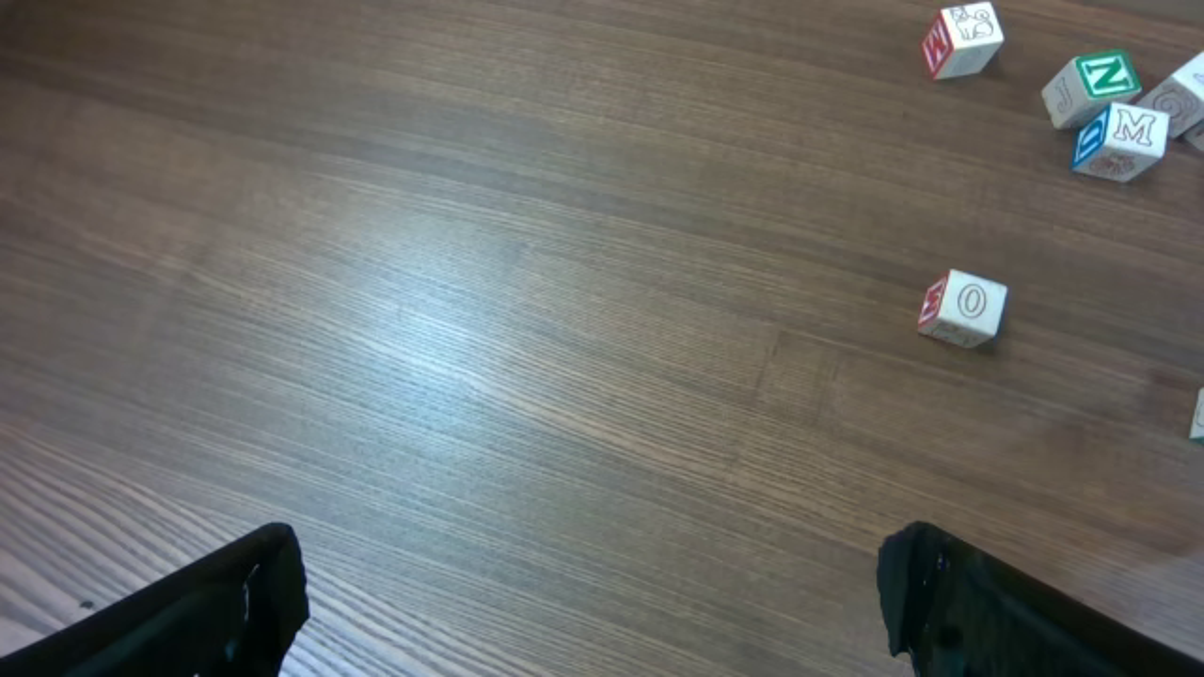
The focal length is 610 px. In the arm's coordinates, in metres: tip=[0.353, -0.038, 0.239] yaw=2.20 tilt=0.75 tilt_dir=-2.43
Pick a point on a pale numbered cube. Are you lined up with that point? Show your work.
Pale numbered cube: at (1122, 138)
Going straight down, the gripper lands at: (635, 534)
Error right in the picture ≈ 0.285 m
Error up in the picture ≈ 0.224 m
Picture right, in the arm's axes = (cos(yaw), sin(yaw)) = (cos(2.20), sin(2.20)) = (-0.589, 0.808)
Picture up, in the arm's axes = (-sin(yaw), cos(yaw)) = (-0.808, -0.589)
Move = error right × picture right + error up × picture up = 0.285 × (-0.589, 0.808) + 0.224 × (-0.808, -0.589) = (-0.349, 0.098) m
New position = tip + move = (0.353, -0.038) + (-0.349, 0.098) = (0.004, 0.060) m
Length of the move = √((-0.349)² + 0.098²) = 0.362 m
Lined up (within 0.02 m)? 0.362 ≥ 0.02, so no
